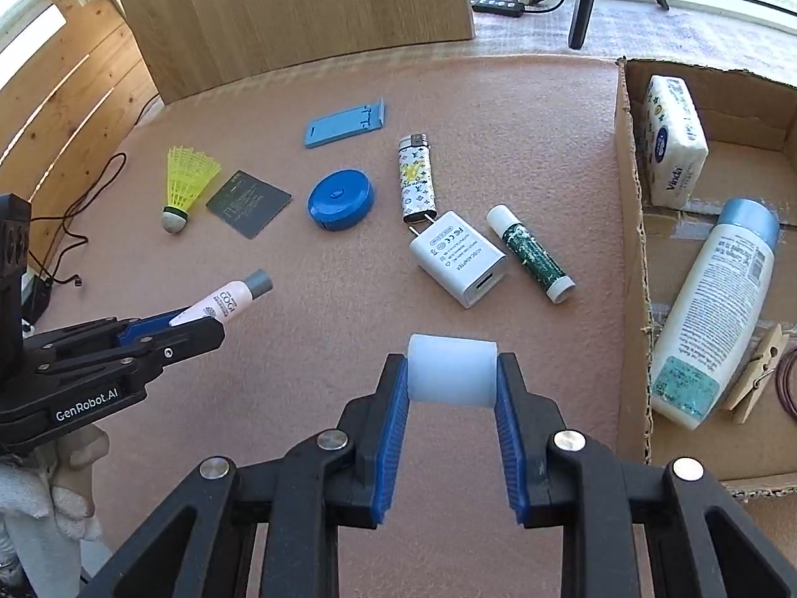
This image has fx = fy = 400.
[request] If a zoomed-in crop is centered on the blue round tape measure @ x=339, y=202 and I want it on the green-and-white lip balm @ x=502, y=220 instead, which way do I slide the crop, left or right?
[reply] right
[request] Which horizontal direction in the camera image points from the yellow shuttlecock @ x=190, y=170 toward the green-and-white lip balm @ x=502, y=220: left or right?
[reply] right
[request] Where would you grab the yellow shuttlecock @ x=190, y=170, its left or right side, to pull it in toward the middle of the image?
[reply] right
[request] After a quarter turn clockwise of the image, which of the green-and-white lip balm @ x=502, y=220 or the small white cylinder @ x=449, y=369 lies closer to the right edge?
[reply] the green-and-white lip balm
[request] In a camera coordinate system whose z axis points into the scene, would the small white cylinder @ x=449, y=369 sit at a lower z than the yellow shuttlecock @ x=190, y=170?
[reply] yes
